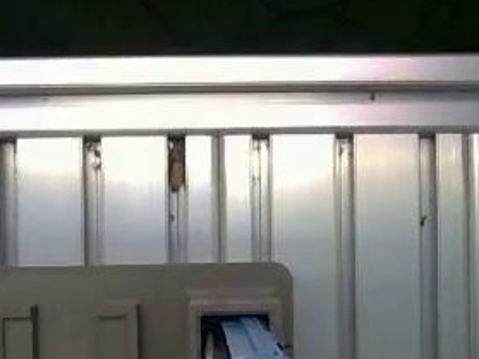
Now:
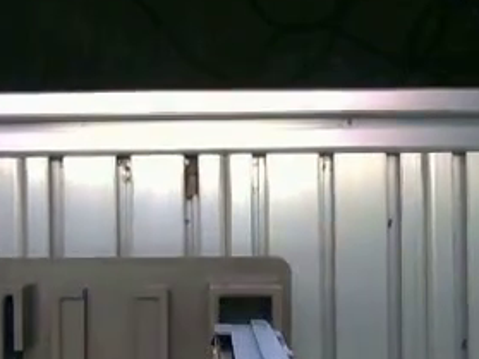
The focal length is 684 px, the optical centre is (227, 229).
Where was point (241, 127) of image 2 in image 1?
[239, 103]
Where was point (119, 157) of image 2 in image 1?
[87, 139]
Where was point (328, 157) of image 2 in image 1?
[347, 139]
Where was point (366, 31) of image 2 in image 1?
[373, 17]
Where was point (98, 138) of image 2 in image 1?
[61, 115]
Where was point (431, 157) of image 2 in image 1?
[474, 139]
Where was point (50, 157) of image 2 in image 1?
[0, 139]
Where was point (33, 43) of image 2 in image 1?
[17, 31]
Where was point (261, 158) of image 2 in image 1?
[264, 141]
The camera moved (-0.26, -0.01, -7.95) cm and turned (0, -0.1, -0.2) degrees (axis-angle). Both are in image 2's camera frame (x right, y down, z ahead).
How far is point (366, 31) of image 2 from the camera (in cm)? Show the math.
Same point in image 1: (373, 17)
Lens distortion: small
Corrected for the turn = (373, 17) rotated by (0, 0.1, 0.2) degrees = (375, 17)
Disparity in y = 17 - 31 = -14 px
Pixels from centre = 17 - 229 = -212 px
Depth = (focal length × move down - pixels from centre × move ahead) / disparity = (684 × (-0.01) - (-212) × (-7.95)) / (-14) = (-6.84 - 1685.4) / (-14) = -1692.24 / (-14) = 120.9 cm
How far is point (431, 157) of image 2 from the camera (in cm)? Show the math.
Same point in image 1: (474, 139)
Lens distortion: small
Corrected for the turn = (474, 139) rotated by (0, 0.1, 0.2) degrees = (476, 140)
Disparity in x = 476 - 431 = 45 px
Pixels from centre = 476 - 227 = 249 px
Depth = (focal length × move right - pixels from centre × move ahead) / disparity = (684 × (-0.26) - 249 × (-7.95)) / 45 = (-177.84 - (-1979.55)) / 45 = 1801.71 / 45 = 40.0 cm
